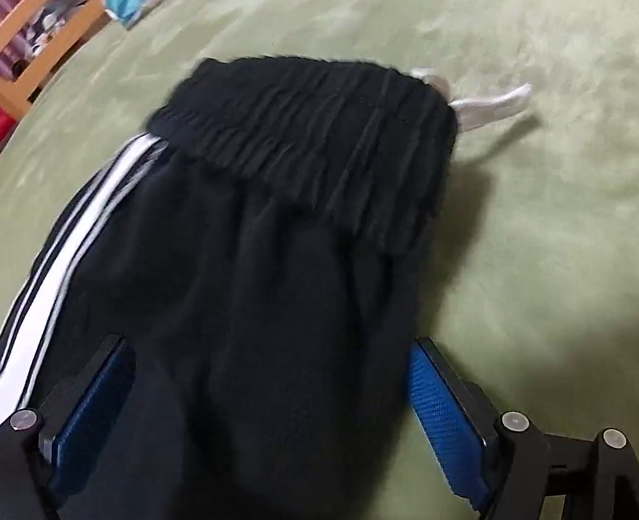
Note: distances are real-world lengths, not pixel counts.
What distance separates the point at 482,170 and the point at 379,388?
0.298 ft

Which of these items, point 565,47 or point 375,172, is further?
point 565,47

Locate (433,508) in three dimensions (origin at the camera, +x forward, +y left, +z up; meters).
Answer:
(0.098, -0.037, -0.075)

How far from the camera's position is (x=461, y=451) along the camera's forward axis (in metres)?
0.080

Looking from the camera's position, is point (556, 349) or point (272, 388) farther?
point (272, 388)

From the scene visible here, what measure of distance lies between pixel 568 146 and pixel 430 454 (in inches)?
4.82

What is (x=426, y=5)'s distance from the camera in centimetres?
20.9

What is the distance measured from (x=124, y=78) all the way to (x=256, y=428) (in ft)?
1.690

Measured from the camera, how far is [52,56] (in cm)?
77.2

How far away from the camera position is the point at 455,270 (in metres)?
0.132

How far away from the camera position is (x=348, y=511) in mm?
107

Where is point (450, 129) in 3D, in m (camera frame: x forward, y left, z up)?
(0.118, -0.044, 0.041)

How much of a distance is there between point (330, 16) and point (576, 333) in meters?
0.266

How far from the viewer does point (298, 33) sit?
10.45 inches

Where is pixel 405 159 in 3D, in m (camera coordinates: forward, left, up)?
(0.118, -0.027, 0.031)

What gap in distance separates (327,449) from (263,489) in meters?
0.026

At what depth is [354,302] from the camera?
13.1 centimetres

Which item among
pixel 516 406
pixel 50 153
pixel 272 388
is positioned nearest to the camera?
pixel 516 406

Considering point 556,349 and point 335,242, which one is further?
point 335,242

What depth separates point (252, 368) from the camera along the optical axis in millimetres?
132

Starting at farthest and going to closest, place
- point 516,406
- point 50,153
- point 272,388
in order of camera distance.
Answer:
point 50,153, point 272,388, point 516,406

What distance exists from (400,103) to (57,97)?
87.9cm

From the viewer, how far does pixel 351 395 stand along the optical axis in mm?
121
